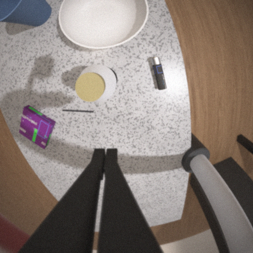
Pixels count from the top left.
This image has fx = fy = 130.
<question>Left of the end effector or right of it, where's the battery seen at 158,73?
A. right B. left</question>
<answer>A</answer>
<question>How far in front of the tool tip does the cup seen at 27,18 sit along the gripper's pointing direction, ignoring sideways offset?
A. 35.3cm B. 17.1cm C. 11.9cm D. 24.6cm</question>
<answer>C</answer>
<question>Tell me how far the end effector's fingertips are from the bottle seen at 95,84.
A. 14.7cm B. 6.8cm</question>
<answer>B</answer>
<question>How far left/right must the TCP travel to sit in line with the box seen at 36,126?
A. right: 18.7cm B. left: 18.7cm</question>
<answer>B</answer>
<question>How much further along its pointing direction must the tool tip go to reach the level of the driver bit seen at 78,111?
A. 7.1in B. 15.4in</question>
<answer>A</answer>
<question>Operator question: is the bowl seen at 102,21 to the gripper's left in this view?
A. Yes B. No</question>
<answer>A</answer>
